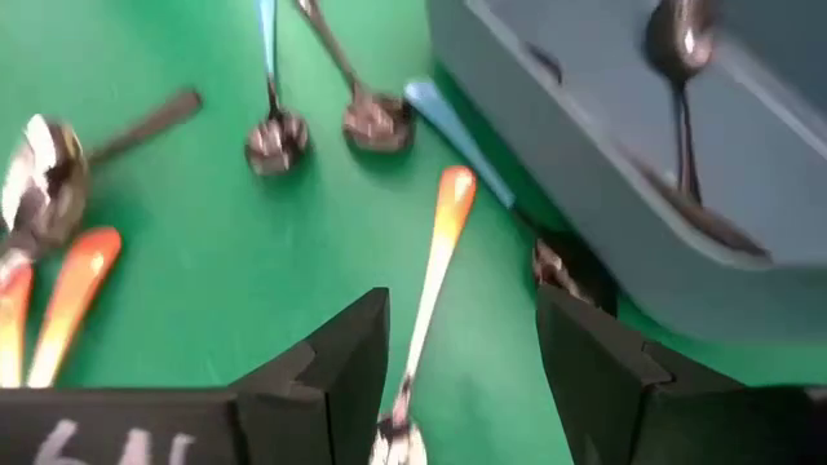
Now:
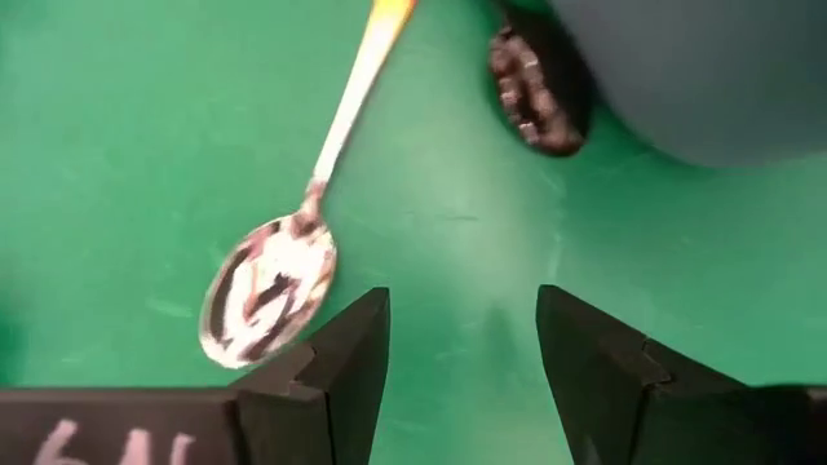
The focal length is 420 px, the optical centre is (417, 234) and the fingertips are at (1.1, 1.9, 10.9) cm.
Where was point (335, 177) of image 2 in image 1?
[418, 372]
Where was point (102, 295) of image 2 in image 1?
out of view
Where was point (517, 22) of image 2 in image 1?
[547, 241]
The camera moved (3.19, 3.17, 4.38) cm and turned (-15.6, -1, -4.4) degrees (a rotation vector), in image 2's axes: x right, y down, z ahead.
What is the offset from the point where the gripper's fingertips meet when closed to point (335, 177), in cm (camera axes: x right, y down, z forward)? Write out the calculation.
Same point in image 1: (418, 372)
Lens distortion: small
With the camera's turn undone = (418, 372) rotated by (15.6, 1, 4.4) degrees = (419, 253)
Shift in x = 419 - 335 = 84 px
Pixels from centre = 419 - 417 = 2 px
Depth = (focal length * move right - pixels from centre * move ahead) / shift = (420 * 3.19 - 2 * 4.38) / 84 = (1339.8 - 8.76) / 84 = 1331.04 / 84 = 15.8 cm
Right of the camera = (x - centre x) * depth / focal length = (335 - 417) * 15.8 / 420 = -3.1 cm
Down from the camera = (y - centre y) * depth / focal length = (177 - 234) * 15.8 / 420 = -2.1 cm
Offset = (right, down, depth) - fingertips = (-3.1, -2.1, 15.8) - (1.1, 1.9, 10.9) = (-4.2, -4.0, 4.9) cm
Between the fingers? no
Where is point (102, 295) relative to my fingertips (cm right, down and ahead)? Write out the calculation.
Same point in image 1: out of view, so can't triangulate
Depth: about 15.0 cm
Right of the camera: about -11.4 cm
Down from the camera: about 2.2 cm
Offset = (right, down, depth) - fingertips = (-11.4, 2.2, 15.0) - (1.1, 1.9, 10.9) = (-12.5, 0.3, 4.1) cm
Between the fingers? no
